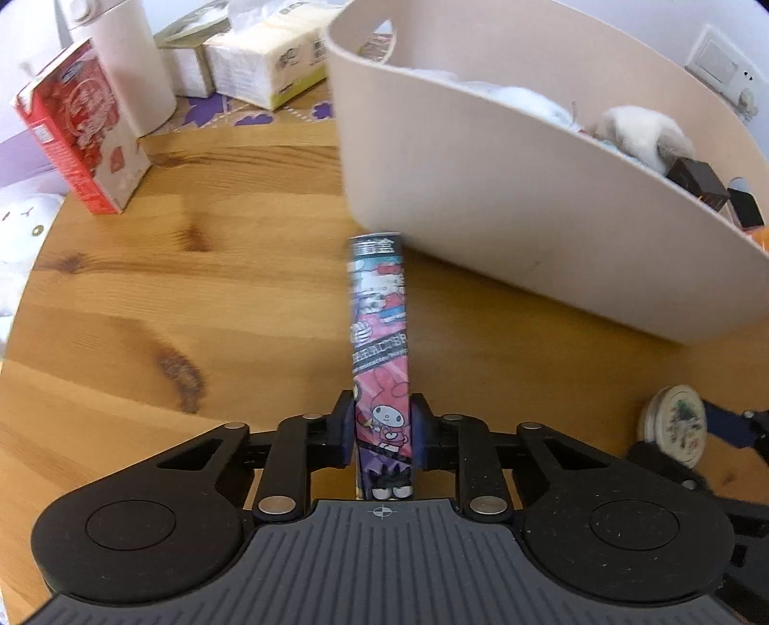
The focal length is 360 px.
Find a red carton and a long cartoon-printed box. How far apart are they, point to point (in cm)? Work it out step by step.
Red carton: at (110, 176), depth ≈ 17.7 cm
Long cartoon-printed box: at (378, 332), depth ≈ 13.8 cm
Difference across the image ≈ 21.9 cm
Depth difference = 17.7 − 13.8 = 3.9 cm
Distance = √(difference across the image² + depth difference²) = √(21.9² + 3.9²) = 22.2 cm
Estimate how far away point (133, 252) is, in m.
0.195
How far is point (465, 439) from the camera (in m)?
0.091
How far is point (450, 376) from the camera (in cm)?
17.5
